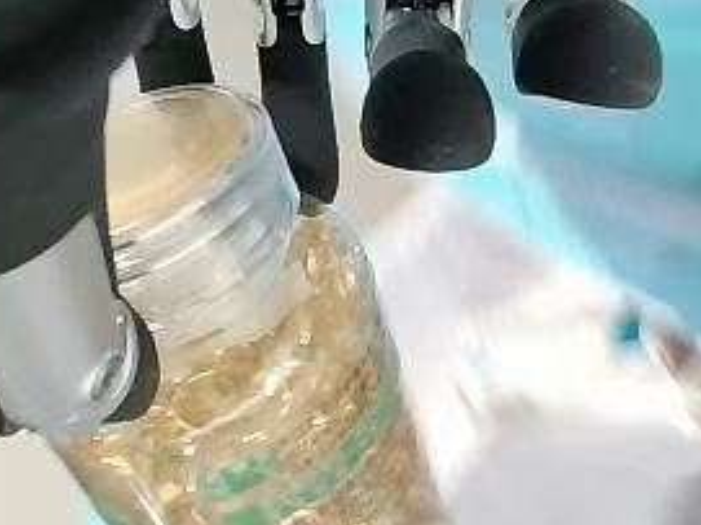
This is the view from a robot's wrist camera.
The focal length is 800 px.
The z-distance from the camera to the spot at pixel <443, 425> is 51.8 centimetres.
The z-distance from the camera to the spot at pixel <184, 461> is 12.1 centimetres.
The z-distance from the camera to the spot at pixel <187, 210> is 11.1 centimetres.
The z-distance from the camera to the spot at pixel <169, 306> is 11.3 centimetres.
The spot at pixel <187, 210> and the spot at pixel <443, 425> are 42.9 centimetres apart.
